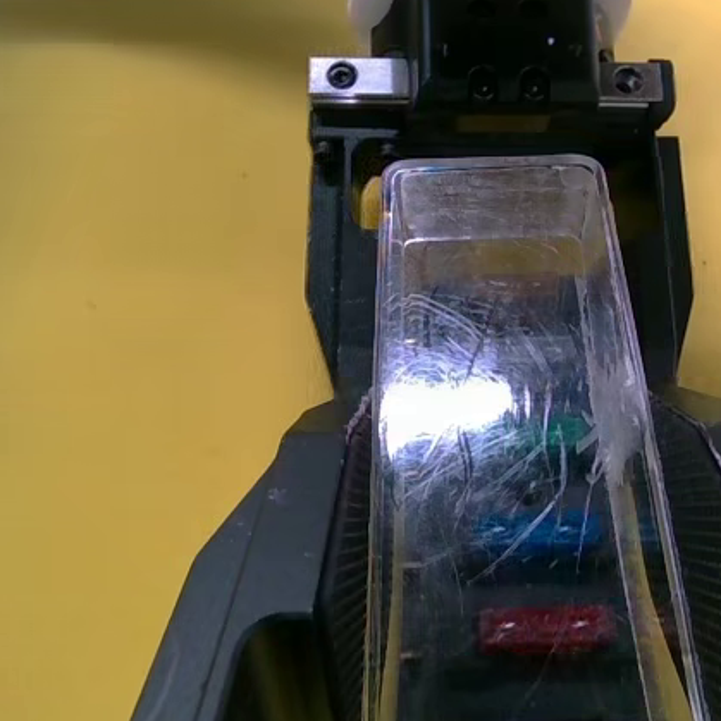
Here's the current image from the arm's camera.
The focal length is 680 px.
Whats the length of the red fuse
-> 0.016 metres
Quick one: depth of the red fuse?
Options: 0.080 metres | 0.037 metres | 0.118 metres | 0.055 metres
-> 0.080 metres
